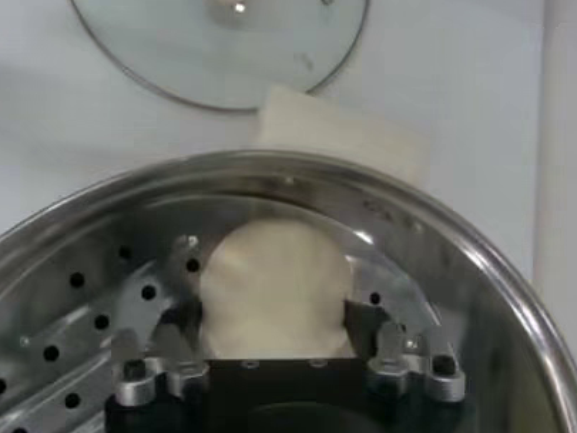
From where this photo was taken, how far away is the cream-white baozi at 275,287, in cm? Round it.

23

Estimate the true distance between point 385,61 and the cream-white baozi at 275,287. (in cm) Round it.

29

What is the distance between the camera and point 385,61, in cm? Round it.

44

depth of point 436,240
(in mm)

242

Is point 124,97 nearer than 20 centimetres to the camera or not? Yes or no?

No.

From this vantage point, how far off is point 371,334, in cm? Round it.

20

